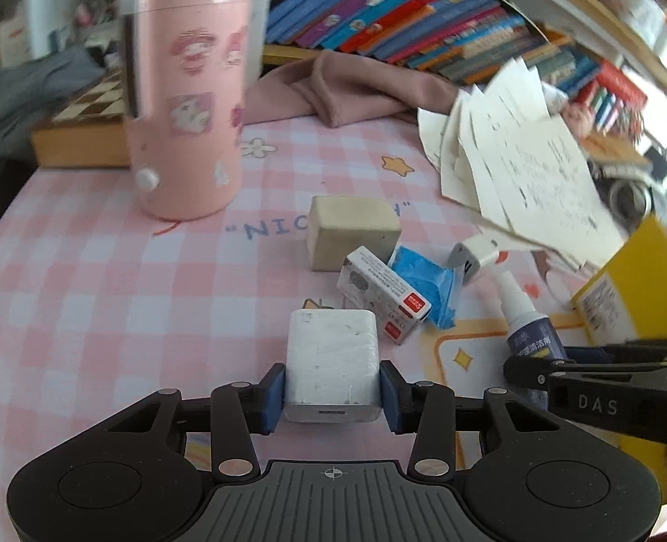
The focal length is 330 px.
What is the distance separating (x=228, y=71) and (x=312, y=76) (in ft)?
0.793

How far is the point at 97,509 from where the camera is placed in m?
0.037

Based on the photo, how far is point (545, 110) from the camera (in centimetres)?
45.2

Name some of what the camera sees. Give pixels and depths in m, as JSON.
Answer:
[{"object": "beige block", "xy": [352, 238], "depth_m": 0.198}, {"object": "blue packet", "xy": [428, 282], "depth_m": 0.201}, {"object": "chessboard", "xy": [88, 123], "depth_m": 0.213}, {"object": "tall pink cup", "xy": [184, 101], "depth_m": 0.157}, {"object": "white charger block", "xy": [332, 356], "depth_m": 0.138}, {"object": "small white-and-red box", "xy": [385, 296], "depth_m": 0.181}]

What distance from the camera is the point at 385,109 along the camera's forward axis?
37.8 cm

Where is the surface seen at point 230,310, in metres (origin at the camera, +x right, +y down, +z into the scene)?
(-0.060, 0.023, 0.188)

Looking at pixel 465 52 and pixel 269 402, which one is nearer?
pixel 269 402

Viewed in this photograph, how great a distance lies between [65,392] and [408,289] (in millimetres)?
205

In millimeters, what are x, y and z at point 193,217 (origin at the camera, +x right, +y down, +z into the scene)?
(-100, -39, 223)

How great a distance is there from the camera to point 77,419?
12.5 cm

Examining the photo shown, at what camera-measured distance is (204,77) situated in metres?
0.153

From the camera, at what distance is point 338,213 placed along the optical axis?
0.197m

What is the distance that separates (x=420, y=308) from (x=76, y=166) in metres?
0.324

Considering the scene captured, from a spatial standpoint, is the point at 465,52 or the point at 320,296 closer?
the point at 320,296

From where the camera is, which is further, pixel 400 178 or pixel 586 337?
pixel 400 178

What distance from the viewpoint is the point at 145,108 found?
15.1 centimetres

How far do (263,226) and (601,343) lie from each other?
0.296 m

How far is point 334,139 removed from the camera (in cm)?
33.5
